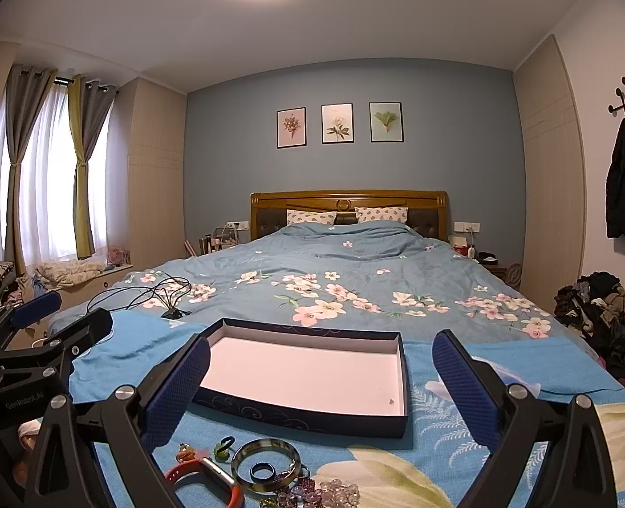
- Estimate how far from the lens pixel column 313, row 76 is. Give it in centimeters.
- 232.4 centimeters
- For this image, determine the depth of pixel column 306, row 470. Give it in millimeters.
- 184 millimeters
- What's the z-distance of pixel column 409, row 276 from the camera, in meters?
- 1.159 meters
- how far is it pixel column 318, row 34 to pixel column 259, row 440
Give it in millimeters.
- 2583 millimeters
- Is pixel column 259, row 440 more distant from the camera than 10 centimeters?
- yes
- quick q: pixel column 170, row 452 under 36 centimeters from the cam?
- yes
